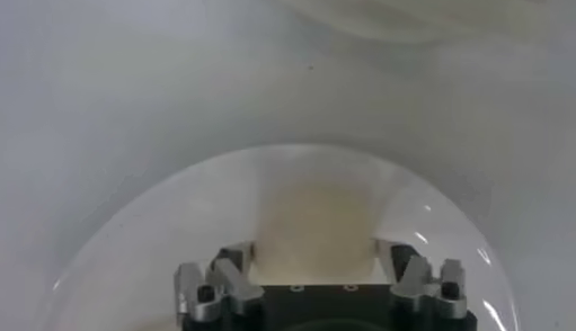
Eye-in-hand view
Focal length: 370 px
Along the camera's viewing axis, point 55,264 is 22.6cm out.
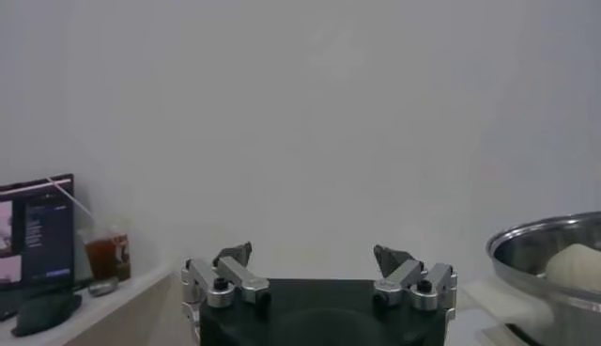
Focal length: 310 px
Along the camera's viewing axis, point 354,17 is 67.2cm out.
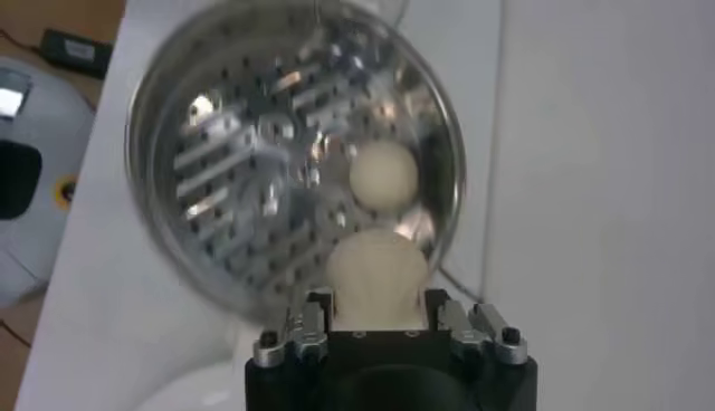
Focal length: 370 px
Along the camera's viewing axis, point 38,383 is 40.0cm out.
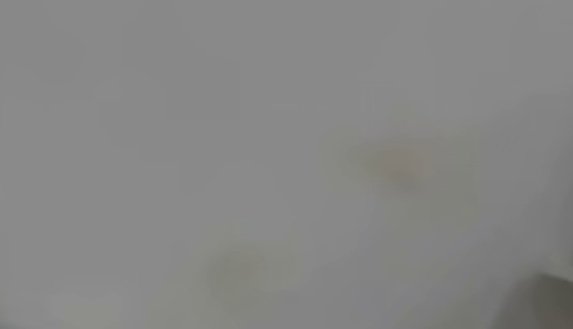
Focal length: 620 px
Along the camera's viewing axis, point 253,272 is 69.9cm out.
